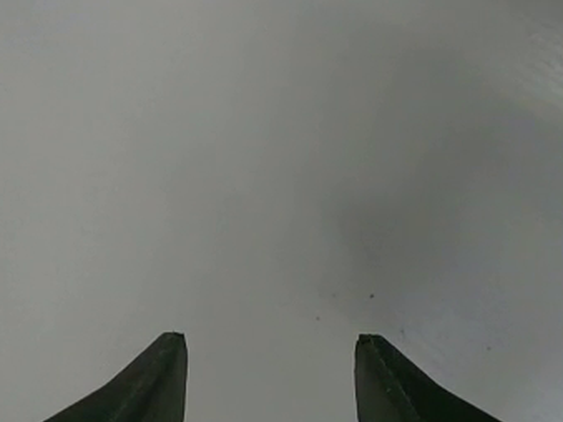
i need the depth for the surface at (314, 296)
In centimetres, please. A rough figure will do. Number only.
27
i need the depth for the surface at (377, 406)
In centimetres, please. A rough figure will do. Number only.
11
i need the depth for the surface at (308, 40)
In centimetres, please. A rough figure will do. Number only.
25
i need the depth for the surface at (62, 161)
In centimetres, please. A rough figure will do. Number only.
31
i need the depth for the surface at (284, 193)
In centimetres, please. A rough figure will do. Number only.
26
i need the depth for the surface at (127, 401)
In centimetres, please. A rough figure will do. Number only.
10
